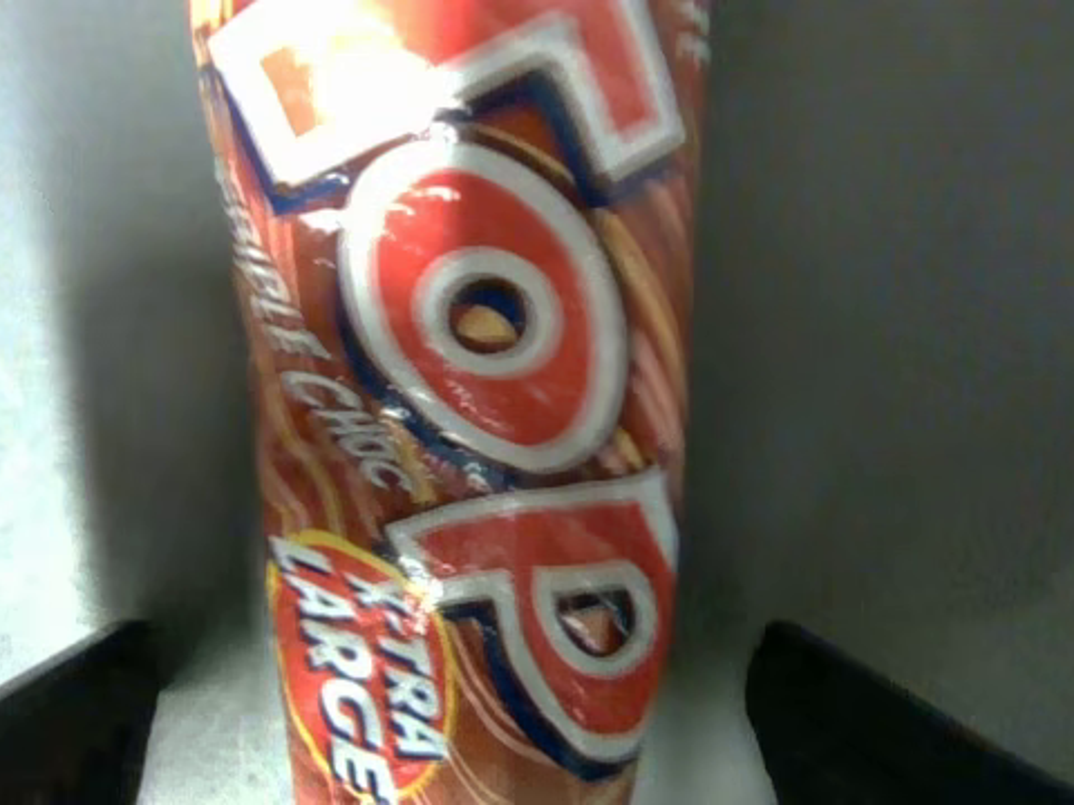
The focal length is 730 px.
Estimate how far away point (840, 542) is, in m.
0.097
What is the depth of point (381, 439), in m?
0.065
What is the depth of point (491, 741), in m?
0.070
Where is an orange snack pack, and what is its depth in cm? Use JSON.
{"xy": [455, 135], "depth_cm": 5.7}
